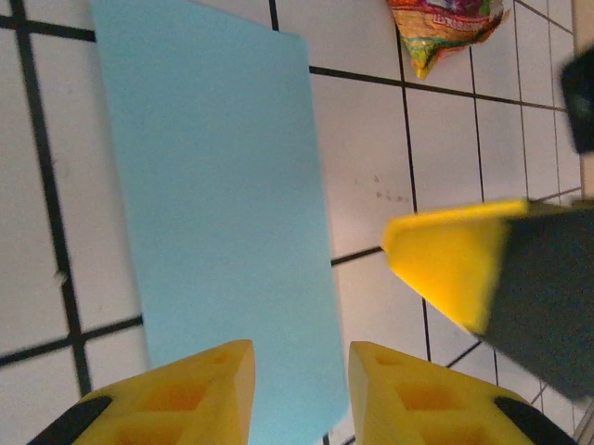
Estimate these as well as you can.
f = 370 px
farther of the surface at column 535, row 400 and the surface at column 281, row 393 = The surface at column 535, row 400.
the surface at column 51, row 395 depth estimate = 116 mm.
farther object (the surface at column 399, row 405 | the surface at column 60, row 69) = The surface at column 60, row 69.
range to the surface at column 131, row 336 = 131 mm.
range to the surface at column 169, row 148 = 140 mm.
